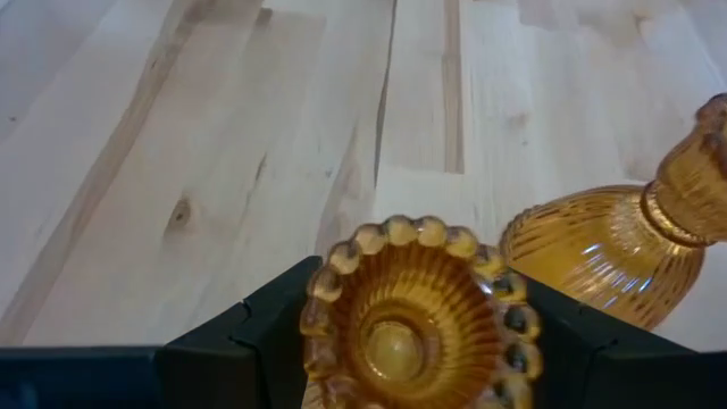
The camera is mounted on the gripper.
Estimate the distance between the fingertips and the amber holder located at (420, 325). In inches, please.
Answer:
1.1
